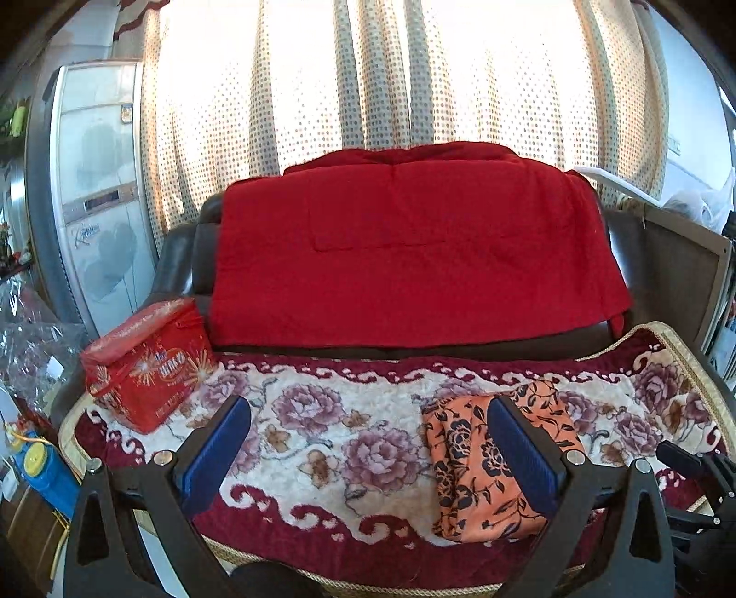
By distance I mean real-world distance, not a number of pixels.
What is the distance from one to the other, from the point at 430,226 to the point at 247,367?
61.1 centimetres

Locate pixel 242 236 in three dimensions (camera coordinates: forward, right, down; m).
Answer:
(0.805, -0.398, -0.238)

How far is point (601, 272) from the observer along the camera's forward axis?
1.959 feet

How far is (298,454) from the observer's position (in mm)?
432

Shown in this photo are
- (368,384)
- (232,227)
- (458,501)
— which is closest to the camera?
(458,501)

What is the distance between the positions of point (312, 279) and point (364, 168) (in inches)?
14.52

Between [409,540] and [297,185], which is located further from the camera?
[297,185]

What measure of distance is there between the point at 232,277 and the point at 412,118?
766 millimetres

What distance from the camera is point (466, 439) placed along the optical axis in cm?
33.1

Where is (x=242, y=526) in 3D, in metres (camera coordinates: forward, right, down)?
(0.299, -0.191, 0.331)

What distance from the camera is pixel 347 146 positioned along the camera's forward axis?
2.705ft

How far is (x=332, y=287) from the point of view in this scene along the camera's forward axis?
2.448 ft

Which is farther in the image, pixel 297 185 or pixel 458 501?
pixel 297 185

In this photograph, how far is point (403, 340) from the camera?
0.699 m

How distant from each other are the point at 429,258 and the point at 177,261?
0.977 m

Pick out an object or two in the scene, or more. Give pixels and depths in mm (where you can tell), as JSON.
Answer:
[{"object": "white cabinet", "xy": [95, 192]}, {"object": "red cover", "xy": [414, 257], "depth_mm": 718}, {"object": "red tin box", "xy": [146, 363], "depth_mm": 485}, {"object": "flowered blanket", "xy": [321, 442], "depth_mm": 457}]

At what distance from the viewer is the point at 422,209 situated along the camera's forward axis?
0.715 m

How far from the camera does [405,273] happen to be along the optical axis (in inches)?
28.28
